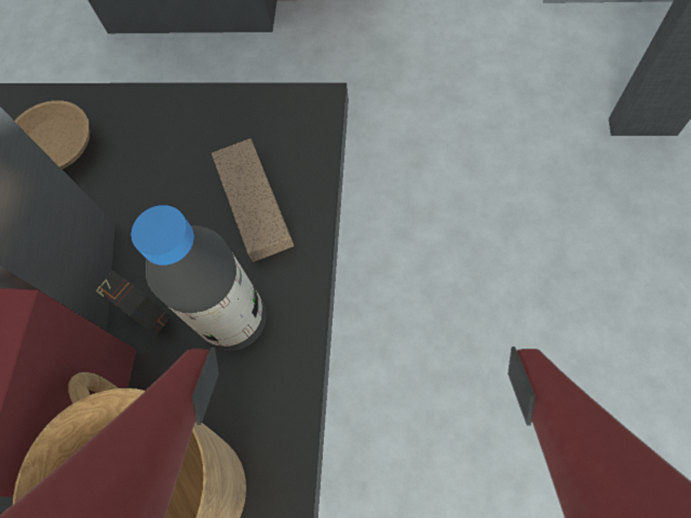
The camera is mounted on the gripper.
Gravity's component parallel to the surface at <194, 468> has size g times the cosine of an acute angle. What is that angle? 90 degrees
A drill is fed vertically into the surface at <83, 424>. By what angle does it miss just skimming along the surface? 3 degrees
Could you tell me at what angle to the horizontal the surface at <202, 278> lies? 67 degrees
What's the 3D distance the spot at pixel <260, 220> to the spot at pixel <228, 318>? 0.109 m
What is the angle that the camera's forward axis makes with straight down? 24 degrees
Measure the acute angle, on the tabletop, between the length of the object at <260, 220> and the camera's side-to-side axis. 68 degrees
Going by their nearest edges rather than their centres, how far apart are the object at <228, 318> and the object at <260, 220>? 0.022 m
